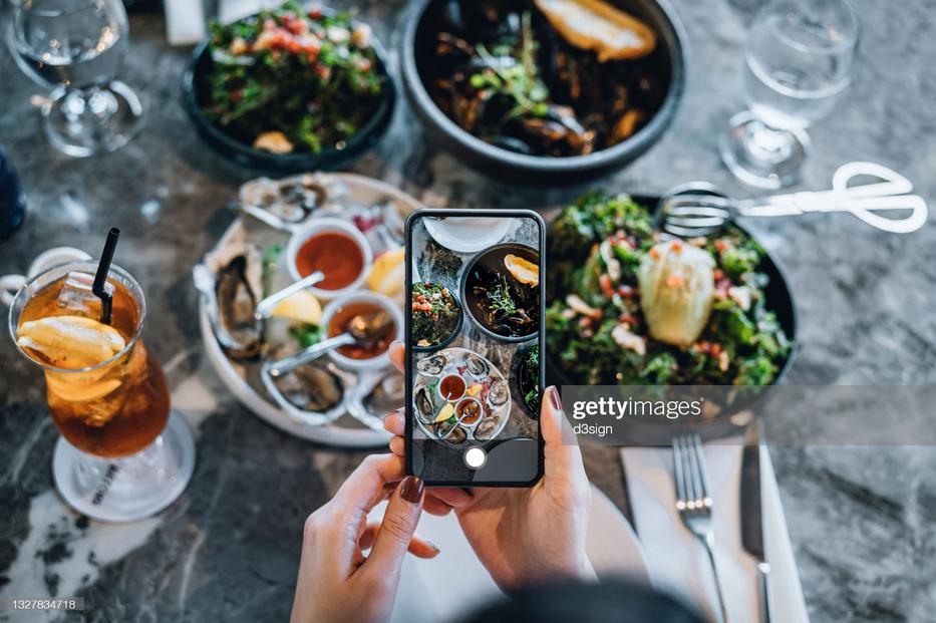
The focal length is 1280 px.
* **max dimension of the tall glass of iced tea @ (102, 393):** 19.5 centimeters
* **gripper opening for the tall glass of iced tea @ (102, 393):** 8.5 centimeters
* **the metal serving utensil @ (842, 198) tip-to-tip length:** 24.1 centimeters
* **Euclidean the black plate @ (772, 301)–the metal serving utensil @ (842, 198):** 15.7 centimeters
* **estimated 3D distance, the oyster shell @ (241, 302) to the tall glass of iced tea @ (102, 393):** 17.0 centimeters
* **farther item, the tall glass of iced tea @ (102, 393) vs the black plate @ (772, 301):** the black plate
